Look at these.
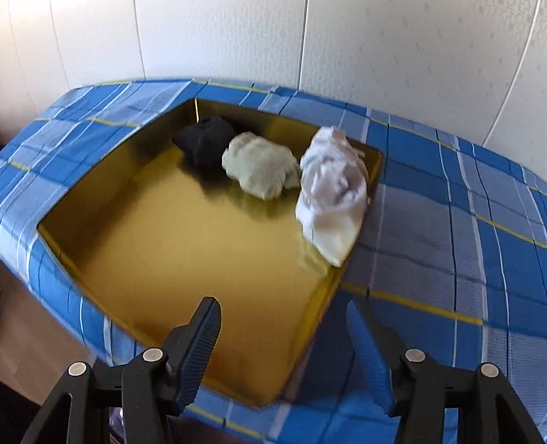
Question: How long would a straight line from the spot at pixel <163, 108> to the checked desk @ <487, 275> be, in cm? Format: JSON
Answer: {"estimate_cm": 58}

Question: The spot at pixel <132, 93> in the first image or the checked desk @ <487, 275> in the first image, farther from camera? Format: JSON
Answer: {"estimate": "spot at pixel <132, 93> in the first image"}

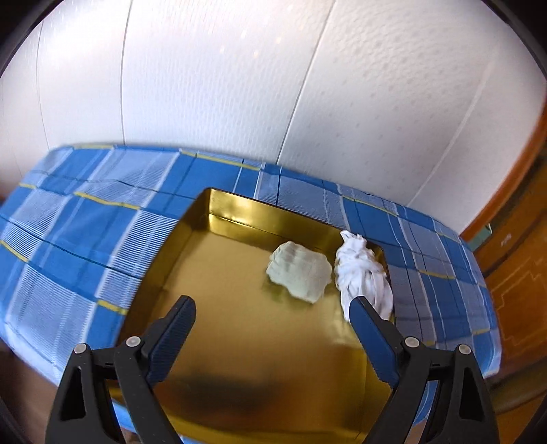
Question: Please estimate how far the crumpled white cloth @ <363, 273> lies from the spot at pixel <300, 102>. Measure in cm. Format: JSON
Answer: {"estimate_cm": 35}

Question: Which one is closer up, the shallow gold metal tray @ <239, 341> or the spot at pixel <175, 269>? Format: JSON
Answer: {"estimate": "shallow gold metal tray @ <239, 341>"}

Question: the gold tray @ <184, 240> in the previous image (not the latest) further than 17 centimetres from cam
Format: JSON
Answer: {"estimate": true}

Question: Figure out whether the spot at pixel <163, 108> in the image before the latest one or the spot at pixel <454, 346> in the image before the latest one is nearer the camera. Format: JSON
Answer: {"estimate": "spot at pixel <454, 346> in the image before the latest one"}

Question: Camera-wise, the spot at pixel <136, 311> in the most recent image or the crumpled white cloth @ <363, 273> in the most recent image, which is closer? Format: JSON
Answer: {"estimate": "spot at pixel <136, 311> in the most recent image"}

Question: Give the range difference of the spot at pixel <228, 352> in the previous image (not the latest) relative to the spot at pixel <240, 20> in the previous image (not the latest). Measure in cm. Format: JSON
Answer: {"estimate_cm": -20}

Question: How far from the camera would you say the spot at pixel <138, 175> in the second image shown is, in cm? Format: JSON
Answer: {"estimate_cm": 34}

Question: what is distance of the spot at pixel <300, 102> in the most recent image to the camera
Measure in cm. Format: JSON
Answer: {"estimate_cm": 36}

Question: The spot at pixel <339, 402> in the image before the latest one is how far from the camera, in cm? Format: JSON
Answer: {"estimate_cm": 18}

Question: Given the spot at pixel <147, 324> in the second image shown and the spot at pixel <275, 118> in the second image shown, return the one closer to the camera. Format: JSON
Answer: {"estimate": "spot at pixel <147, 324> in the second image shown"}

